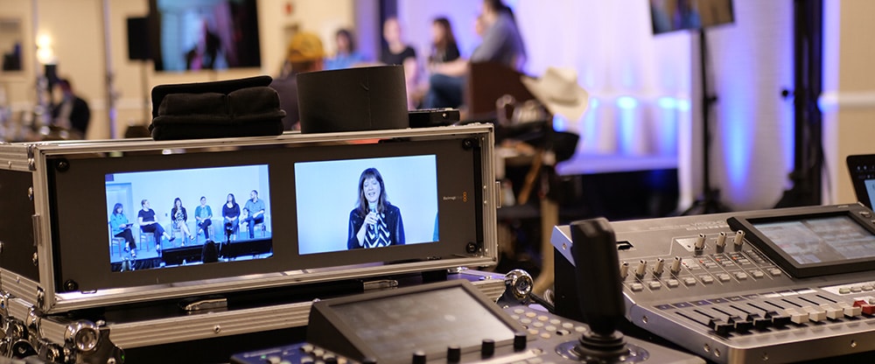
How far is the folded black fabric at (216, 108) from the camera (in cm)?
136.8
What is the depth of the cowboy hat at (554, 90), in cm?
484.8
